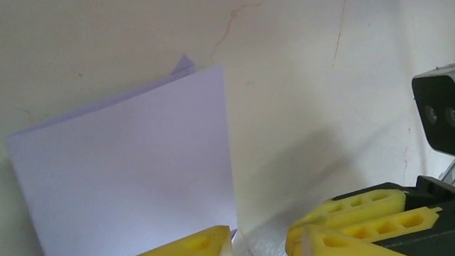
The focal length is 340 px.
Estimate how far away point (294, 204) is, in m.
0.243
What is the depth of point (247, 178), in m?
0.207
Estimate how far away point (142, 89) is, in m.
0.153
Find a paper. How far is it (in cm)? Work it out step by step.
Location: (124, 176)
Endpoints: (29, 208), (227, 136)
Apparent size = sqrt((227 - 29)**2 + (208 - 136)**2) = 211 px
True size ~ 9.6 cm
Distance from the camera = focal length * true size / apparent size = 340 * 9.6 / 211 = 15.5 cm
